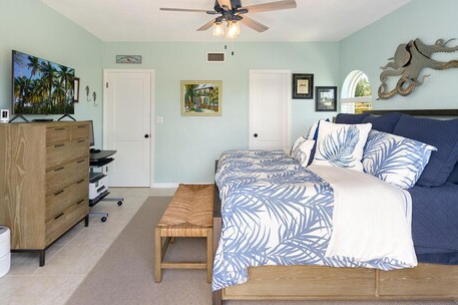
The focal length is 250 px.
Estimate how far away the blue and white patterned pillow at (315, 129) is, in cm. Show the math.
Edge pixels: (326, 118), (308, 139)
Physical size ≈ 32.9 cm
Size in pixels = √((326 − 308)² + (139 − 118)²) = 28 px
Distance = focal length × physical size ÷ size in pixels = 250 × 32.9 ÷ 28 = 293.8 cm
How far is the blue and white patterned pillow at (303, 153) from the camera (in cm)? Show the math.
Edge pixels: (310, 139), (302, 166)
Physical size ≈ 30.0 cm
Size in pixels = √((310 − 302)² + (166 − 139)²) = 28 px
Distance = focal length × physical size ÷ size in pixels = 250 × 30.0 ÷ 28 = 267.9 cm
